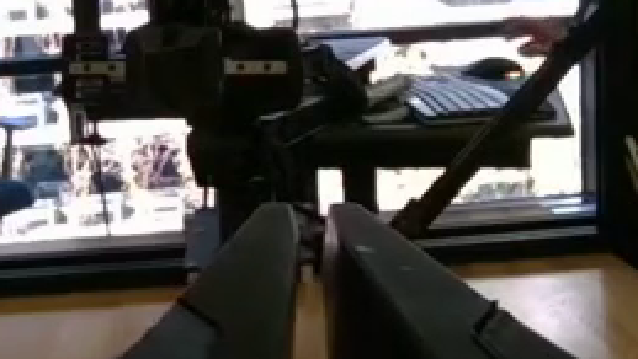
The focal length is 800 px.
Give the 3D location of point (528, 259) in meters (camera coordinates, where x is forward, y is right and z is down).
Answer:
(0.814, 0.202, 0.077)

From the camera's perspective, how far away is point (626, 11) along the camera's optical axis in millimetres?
758

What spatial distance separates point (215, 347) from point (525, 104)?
0.772 metres

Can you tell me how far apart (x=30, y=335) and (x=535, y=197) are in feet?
1.899

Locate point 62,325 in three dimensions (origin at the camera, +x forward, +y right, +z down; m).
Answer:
(0.670, -0.218, 0.124)

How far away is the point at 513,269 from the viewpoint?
2.599 ft

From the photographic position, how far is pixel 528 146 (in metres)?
0.881

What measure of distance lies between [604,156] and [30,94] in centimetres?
282.8

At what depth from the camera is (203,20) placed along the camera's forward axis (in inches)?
24.36

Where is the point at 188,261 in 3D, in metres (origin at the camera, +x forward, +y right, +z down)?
(0.763, -0.126, 0.078)

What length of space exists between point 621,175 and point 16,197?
2709mm

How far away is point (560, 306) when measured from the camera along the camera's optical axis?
70.6cm

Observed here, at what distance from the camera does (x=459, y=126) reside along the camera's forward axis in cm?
108.2

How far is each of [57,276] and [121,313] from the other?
111mm

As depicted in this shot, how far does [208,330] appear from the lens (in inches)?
2.69

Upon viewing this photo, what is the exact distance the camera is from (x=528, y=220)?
884mm

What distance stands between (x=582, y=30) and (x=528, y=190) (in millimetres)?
271

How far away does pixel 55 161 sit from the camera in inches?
127.63
